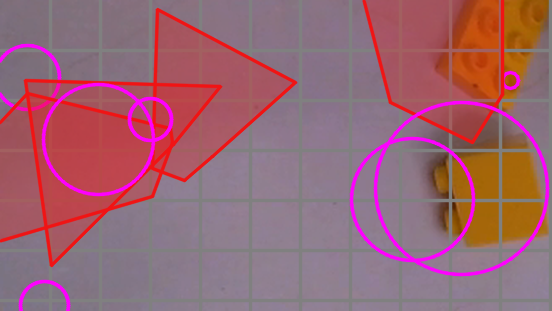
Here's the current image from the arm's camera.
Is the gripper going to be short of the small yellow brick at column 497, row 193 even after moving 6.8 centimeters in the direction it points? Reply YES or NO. YES
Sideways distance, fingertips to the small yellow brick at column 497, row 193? 6.1 centimeters right
